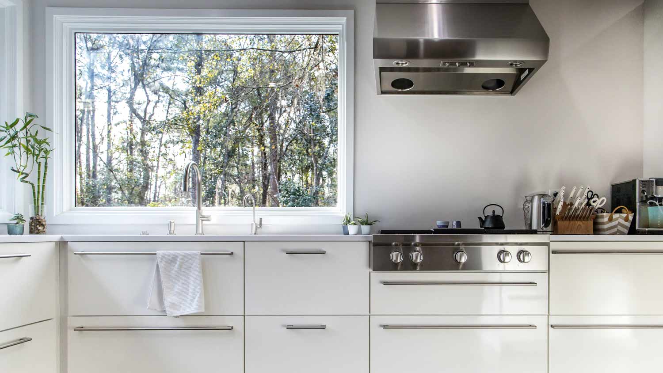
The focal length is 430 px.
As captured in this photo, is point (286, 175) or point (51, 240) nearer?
point (51, 240)

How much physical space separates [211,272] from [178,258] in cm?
17

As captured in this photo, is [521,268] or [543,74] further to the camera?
[543,74]

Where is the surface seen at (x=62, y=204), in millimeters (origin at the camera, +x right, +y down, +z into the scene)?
(-1615, 108, 2607)

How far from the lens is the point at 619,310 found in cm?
204

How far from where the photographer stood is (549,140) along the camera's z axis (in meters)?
2.61

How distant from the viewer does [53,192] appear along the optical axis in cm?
258

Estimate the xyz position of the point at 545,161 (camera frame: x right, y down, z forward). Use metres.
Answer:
(1.29, -0.15, 2.61)

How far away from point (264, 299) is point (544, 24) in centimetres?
229

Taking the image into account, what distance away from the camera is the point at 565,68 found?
262 centimetres

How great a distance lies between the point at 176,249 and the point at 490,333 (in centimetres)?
153

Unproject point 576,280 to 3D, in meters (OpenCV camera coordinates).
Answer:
(1.15, 0.44, 2.04)

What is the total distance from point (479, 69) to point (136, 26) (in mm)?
2044

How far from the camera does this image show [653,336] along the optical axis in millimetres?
2035

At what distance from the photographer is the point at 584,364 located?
204 centimetres

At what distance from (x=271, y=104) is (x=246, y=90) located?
0.17 meters

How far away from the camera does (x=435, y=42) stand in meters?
2.11

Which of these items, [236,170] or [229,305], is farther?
[236,170]

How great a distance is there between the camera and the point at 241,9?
2621 millimetres

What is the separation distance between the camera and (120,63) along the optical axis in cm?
272

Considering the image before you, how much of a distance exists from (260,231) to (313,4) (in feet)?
4.64
